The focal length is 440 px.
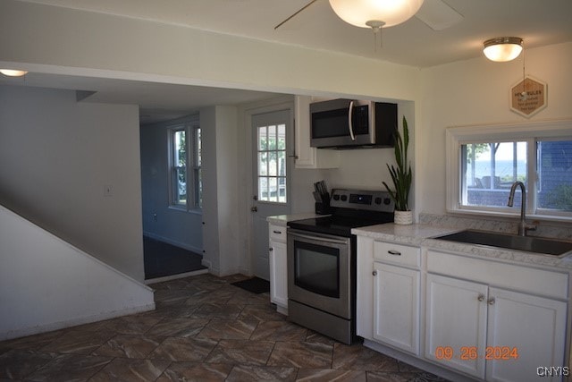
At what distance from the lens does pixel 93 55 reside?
6.54 feet

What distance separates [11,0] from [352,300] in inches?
106

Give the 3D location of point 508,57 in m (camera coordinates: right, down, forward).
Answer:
(1.33, -0.79, 2.61)

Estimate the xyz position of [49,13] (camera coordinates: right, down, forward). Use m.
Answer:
(-1.03, -0.77, 1.91)

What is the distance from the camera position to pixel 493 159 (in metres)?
3.14

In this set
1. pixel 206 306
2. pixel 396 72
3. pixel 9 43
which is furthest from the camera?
pixel 206 306

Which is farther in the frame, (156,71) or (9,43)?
(156,71)

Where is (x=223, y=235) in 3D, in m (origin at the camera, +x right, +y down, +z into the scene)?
(-0.76, 0.55, 5.36)

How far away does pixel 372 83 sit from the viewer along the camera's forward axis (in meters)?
3.11

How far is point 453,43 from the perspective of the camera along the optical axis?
271 centimetres

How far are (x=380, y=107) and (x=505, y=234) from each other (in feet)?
4.25

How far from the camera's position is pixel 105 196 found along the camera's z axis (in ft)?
16.0

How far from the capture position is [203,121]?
18.1 feet

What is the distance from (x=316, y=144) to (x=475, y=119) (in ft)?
4.28

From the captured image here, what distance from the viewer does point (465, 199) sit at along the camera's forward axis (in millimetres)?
3322

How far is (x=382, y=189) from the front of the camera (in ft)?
12.3

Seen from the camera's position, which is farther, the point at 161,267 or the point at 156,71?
the point at 161,267

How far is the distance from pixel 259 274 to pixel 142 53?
3.53 meters

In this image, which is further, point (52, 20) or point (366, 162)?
point (366, 162)

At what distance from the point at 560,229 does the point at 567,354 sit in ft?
2.78

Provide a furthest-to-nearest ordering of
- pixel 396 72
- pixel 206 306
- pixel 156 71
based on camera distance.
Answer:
1. pixel 206 306
2. pixel 396 72
3. pixel 156 71

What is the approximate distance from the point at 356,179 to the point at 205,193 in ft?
7.72

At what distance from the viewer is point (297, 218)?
3.89 metres
